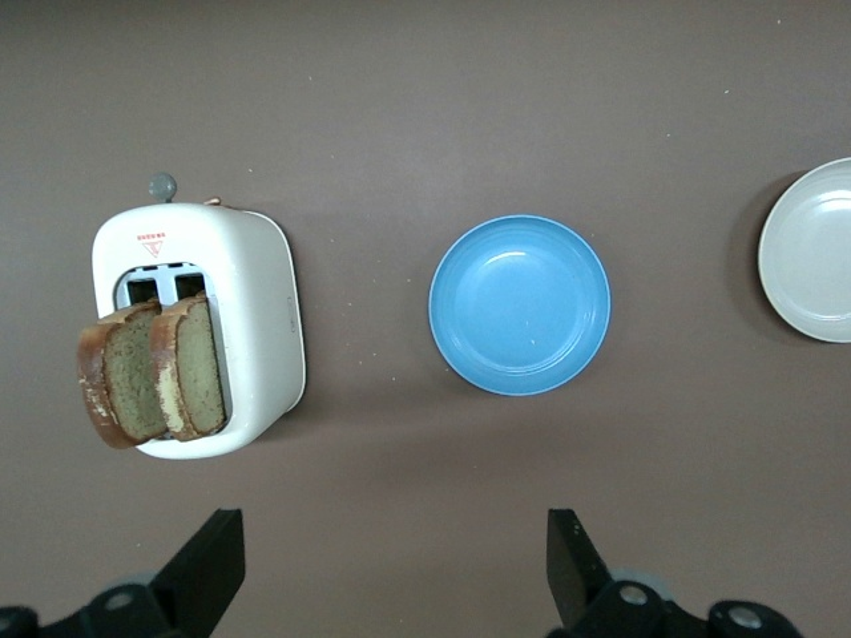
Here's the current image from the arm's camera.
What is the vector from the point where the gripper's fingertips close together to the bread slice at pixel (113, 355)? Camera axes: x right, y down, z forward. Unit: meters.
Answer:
[-0.222, -0.040, 0.211]
